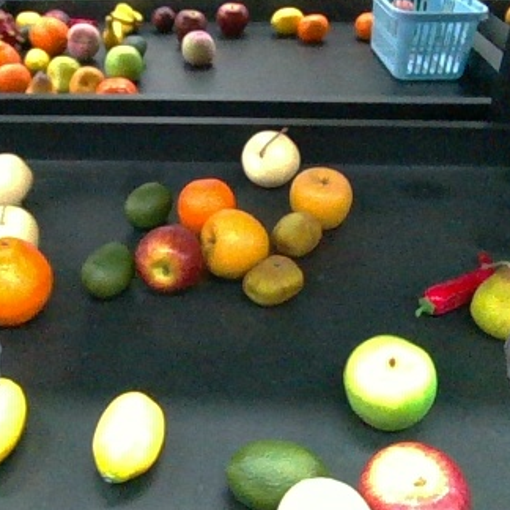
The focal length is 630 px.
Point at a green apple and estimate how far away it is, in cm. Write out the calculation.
Pixel: (389, 381)
Endpoints: (347, 362), (431, 404)
Size in pixels = √((431 − 347)² + (404 − 362)²) = 94 px
Physical size ≈ 8.1 cm
Depth = focal length × physical size / size in pixels = 630 × 8.1 / 94 = 54.3 cm
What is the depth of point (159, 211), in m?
0.865
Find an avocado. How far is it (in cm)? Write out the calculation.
Pixel: (274, 473)
Endpoints: (235, 497), (304, 447)
Size in pixels = √((304 − 235)² + (497 − 447)²) = 85 px
Physical size ≈ 6.9 cm
Depth = focal length × physical size / size in pixels = 630 × 6.9 / 85 = 51.1 cm
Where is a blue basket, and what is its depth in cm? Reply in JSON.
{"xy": [425, 27], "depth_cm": 131.6}
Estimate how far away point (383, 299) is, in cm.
74.3
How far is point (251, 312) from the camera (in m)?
0.726
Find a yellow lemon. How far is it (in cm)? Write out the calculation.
Pixel: (129, 436)
Endpoints: (114, 484), (144, 394)
Size in pixels = √((144 − 114)² + (484 − 394)²) = 95 px
Physical size ≈ 7.8 cm
Depth = focal length × physical size / size in pixels = 630 × 7.8 / 95 = 51.7 cm
